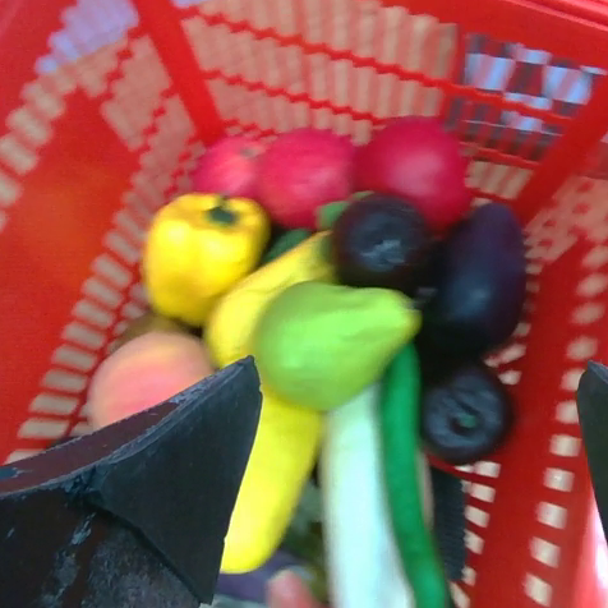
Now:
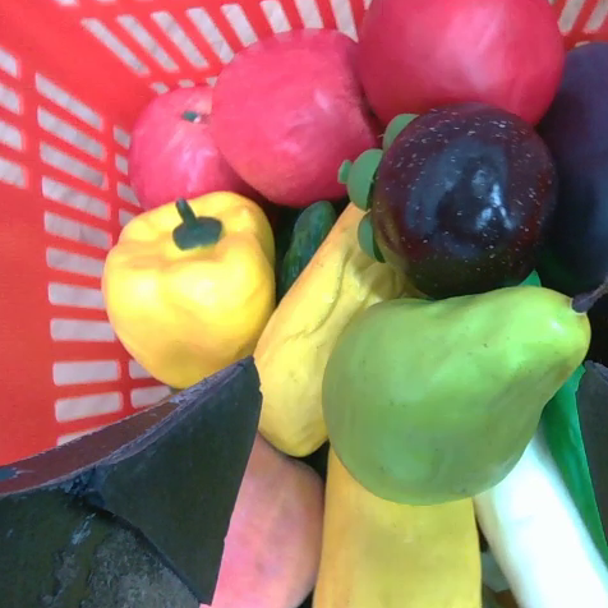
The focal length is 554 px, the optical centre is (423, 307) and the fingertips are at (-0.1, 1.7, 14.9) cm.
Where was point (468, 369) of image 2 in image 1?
[341, 318]
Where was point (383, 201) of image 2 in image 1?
[337, 227]
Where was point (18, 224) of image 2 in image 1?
[114, 170]
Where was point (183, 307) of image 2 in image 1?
[193, 253]
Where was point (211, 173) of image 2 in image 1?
[244, 188]
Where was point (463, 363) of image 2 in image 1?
[340, 315]
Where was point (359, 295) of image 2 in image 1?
[303, 279]
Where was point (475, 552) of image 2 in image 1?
[310, 453]
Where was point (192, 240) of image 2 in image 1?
[217, 219]
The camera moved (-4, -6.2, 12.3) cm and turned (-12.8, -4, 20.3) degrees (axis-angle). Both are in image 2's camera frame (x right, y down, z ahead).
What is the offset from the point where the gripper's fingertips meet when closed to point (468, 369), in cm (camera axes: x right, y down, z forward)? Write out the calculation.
Same point in image 1: (341, 318)
Lens distortion: small
With the camera's turn undone = (341, 318) rotated by (12.8, 4, -20.3) degrees = (366, 217)
Disparity in y = 217 - 369 = -152 px
Pixels from centre = 217 - 307 = -90 px
Depth = (focal length * move down - pixels from centre * move ahead) / disparity = (554 * (-6.2) - (-90) * 12.3) / (-152) = (-3434.8 - (-1107)) / (-152) = -2327.8 / (-152) = 15.3 cm
Right of the camera = (x - centre x) * depth / focal length = (468 - 423) * 15.3 / 554 = 1.2 cm
Down from the camera = (y - centre y) * depth / focal length = (369 - 307) * 15.3 / 554 = 1.7 cm
From the fingertips = (right, down, depth) - fingertips = (1.2, 1.7, 15.3) - (-0.1, 1.7, 14.9) = (1.3, 0.0, 0.4) cm
Would the fingertips close on that exact spot? yes
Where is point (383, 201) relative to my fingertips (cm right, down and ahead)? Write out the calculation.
Same point in image 1: (337, 227)
Lens distortion: small
With the camera's turn undone = (337, 227) rotated by (12.8, 4, -20.3) degrees = (326, 129)
Disparity in y = 129 - 201 = -72 px
Pixels from centre = 129 - 307 = -178 px
Depth = (focal length * move down - pixels from centre * move ahead) / disparity = (554 * (-6.2) - (-178) * 12.3) / (-72) = (-3434.8 - (-2189.4)) / (-72) = -1245.4 / (-72) = 17.3 cm
Right of the camera = (x - centre x) * depth / focal length = (383 - 423) * 17.3 / 554 = -1.2 cm
Down from the camera = (y - centre y) * depth / focal length = (201 - 307) * 17.3 / 554 = -3.3 cm
From the fingertips = (right, down, depth) - fingertips = (-1.2, -3.3, 17.3) - (-0.1, 1.7, 14.9) = (-1.1, -5.0, 2.4) cm
Would the fingertips close on that exact spot? no
